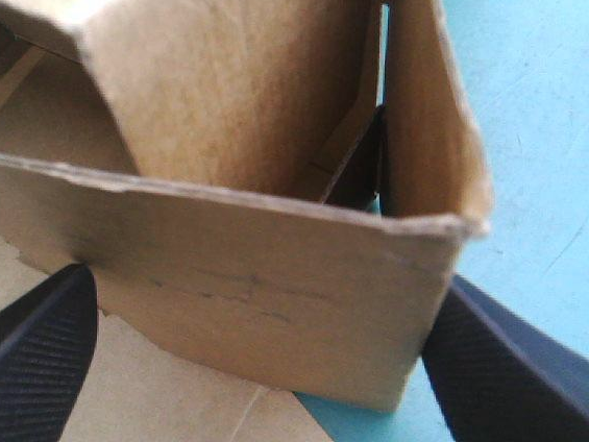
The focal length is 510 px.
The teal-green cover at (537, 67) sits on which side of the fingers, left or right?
Right for the teal-green cover at (537, 67).
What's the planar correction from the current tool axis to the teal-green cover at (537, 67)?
You'd move 6.2 inches right and 0.9 inches up.
